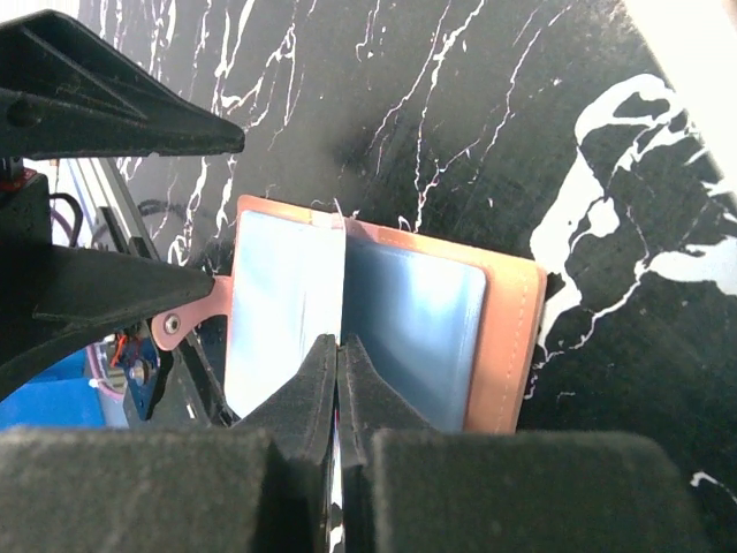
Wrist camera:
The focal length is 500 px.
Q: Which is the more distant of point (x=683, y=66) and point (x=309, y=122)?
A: Point (x=309, y=122).
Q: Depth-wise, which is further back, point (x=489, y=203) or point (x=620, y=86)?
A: Point (x=489, y=203).
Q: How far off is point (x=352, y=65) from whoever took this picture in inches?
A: 7.1 inches.
